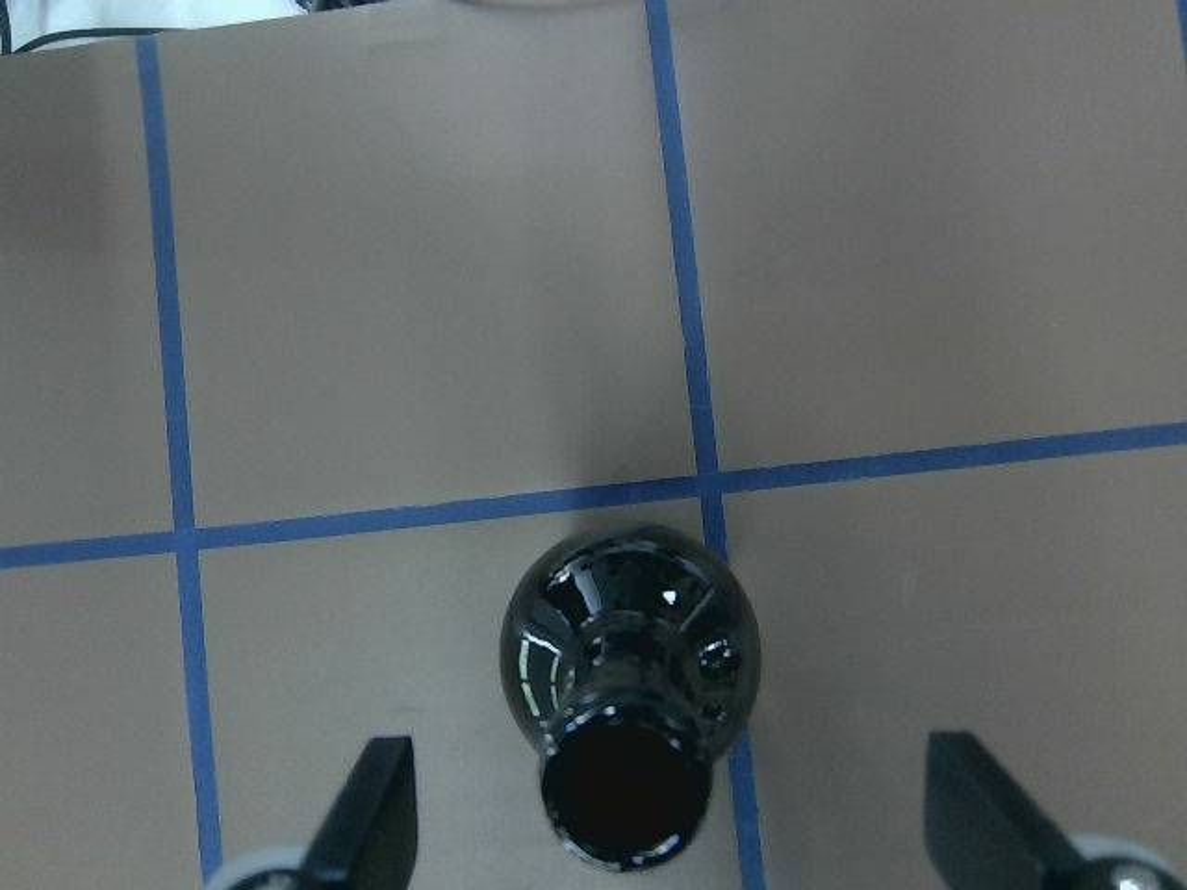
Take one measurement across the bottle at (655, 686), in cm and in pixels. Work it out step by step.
Real span ≈ 6.7 cm
Endpoints: (524, 731), (759, 651)
Apparent span = √((759 − 524)² + (731 − 651)²) = 248 px
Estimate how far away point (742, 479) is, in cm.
38.8
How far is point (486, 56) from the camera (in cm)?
40.3
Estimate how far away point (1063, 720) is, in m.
0.377
